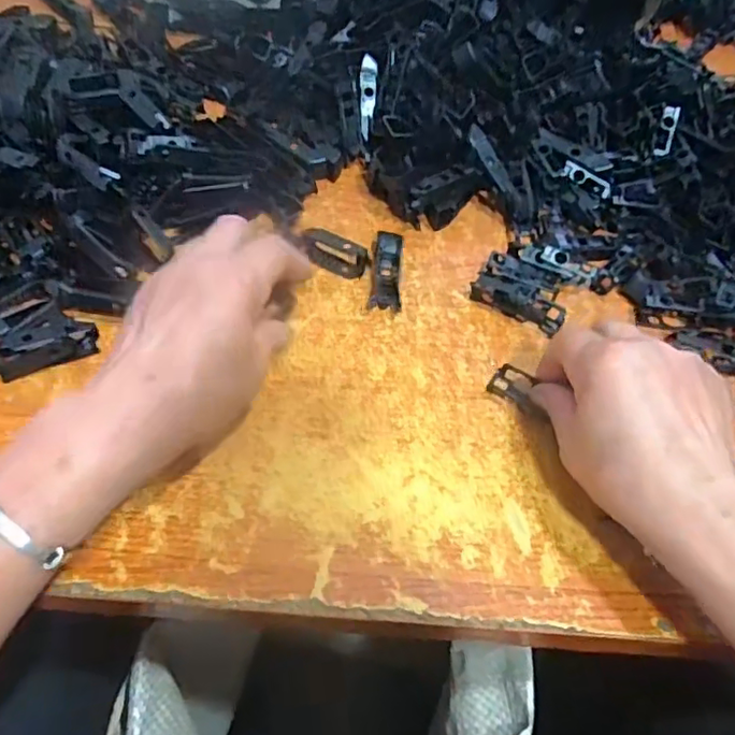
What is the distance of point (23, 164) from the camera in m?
0.38

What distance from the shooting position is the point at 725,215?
0.44 meters

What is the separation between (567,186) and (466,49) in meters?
0.13

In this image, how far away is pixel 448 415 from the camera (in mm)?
360

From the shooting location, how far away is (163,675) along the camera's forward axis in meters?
0.38

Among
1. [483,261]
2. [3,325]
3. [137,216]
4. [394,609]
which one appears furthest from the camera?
[483,261]

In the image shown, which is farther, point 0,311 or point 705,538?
point 0,311

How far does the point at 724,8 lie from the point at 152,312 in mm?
711

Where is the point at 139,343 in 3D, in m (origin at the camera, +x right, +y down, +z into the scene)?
(-0.105, -0.011, 0.287)

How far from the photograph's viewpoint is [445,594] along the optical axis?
0.30m

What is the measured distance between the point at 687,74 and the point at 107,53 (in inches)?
18.88

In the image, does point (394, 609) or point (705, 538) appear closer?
point (705, 538)

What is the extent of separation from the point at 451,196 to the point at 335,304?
12.7 centimetres

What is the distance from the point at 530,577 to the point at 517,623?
0.077 ft

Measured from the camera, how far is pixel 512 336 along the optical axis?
399mm

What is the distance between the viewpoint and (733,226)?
17.17 inches

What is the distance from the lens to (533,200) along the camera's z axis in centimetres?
46.1

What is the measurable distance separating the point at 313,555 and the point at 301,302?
16.6cm

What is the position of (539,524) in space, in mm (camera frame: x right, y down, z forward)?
(89, 81, 323)

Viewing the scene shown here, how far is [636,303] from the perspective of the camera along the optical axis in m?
0.42

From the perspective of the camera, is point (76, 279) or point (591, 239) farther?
point (591, 239)

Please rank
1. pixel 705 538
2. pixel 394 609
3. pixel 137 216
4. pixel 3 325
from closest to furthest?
pixel 705 538 < pixel 394 609 < pixel 3 325 < pixel 137 216

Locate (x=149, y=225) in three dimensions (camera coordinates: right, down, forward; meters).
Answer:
(-0.139, -0.091, 0.400)
